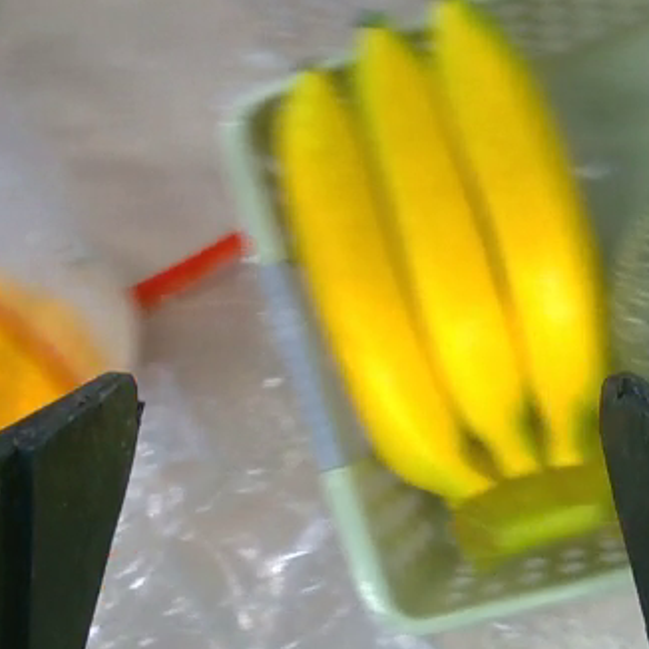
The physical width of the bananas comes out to 2.7 cm.
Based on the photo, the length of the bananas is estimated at 16.0 cm.
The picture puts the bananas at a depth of 27.0 cm.
